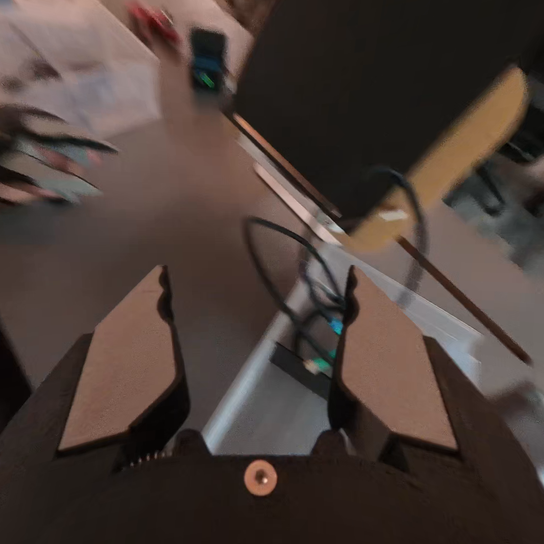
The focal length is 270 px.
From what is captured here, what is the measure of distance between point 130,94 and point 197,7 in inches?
20.21

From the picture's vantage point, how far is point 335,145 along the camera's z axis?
0.372 meters

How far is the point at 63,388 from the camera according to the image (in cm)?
6.5

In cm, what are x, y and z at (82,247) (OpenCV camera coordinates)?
(-28.0, -3.4, 39.5)

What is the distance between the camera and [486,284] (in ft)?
1.694

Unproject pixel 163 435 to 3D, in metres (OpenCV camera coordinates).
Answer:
(-0.027, 0.042, 0.065)

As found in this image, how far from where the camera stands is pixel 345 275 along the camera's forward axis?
37.1cm

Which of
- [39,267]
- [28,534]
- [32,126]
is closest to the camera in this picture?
[28,534]

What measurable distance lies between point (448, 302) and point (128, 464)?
53.7cm

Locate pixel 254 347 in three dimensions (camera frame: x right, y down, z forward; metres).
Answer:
(-0.024, 0.107, 0.374)

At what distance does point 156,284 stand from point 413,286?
47.0 cm

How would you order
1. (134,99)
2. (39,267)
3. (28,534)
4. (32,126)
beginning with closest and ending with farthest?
1. (28,534)
2. (32,126)
3. (39,267)
4. (134,99)

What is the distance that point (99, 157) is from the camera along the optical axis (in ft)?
1.582

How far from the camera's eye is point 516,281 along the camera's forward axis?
0.535 meters

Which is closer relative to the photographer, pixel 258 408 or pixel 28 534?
pixel 28 534

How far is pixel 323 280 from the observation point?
39.0cm

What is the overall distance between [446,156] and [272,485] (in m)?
0.368

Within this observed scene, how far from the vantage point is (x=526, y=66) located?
132.5 cm

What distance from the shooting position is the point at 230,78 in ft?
2.201

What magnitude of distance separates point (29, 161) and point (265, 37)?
0.339 metres

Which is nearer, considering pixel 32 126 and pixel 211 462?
pixel 211 462

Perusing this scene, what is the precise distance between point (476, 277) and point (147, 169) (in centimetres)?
62.5

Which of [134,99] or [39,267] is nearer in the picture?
[39,267]
